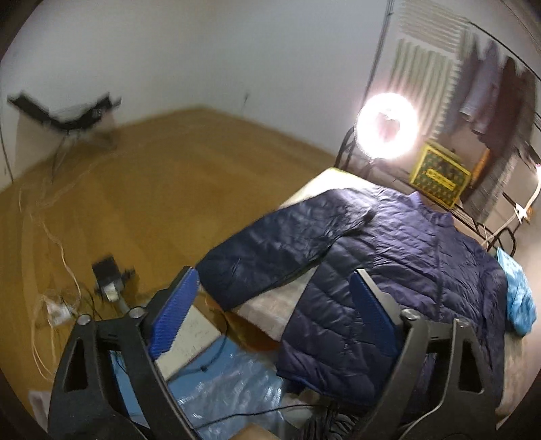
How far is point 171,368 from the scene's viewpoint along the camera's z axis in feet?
1.348

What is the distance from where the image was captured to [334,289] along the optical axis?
336mm

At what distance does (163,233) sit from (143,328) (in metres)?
0.839

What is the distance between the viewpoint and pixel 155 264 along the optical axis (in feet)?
2.236

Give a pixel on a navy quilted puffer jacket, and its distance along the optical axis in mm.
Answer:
(399, 264), 387 mm

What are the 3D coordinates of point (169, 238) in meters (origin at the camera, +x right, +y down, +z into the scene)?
(-0.425, 0.086, 0.787)

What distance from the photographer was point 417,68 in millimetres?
684

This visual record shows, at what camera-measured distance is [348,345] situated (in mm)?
251

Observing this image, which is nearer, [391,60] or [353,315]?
[353,315]

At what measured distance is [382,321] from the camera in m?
0.077

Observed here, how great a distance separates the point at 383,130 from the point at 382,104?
4.56 inches

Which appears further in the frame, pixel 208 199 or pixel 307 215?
pixel 208 199

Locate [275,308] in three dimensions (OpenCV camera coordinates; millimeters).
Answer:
(7, 151, 323)

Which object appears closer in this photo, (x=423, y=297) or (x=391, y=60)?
(x=423, y=297)

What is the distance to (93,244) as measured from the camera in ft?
2.164

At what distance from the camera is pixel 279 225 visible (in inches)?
18.73

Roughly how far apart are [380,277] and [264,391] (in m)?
0.393

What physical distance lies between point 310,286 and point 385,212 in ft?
1.205
